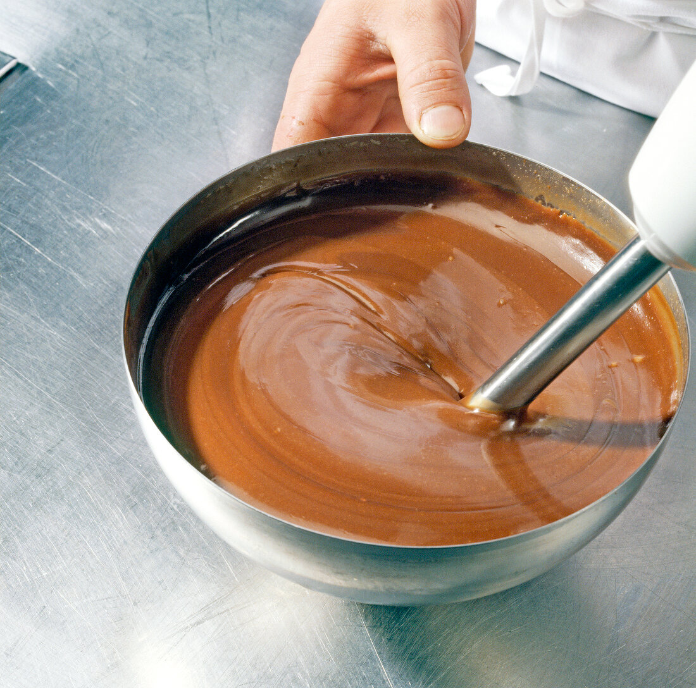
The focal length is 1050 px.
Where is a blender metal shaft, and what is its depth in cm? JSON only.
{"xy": [570, 329], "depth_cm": 42.6}
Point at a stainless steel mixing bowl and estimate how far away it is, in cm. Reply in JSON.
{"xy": [319, 547], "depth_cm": 39.7}
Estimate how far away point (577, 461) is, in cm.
45.7
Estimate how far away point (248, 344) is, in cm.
49.4
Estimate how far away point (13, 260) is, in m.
0.608
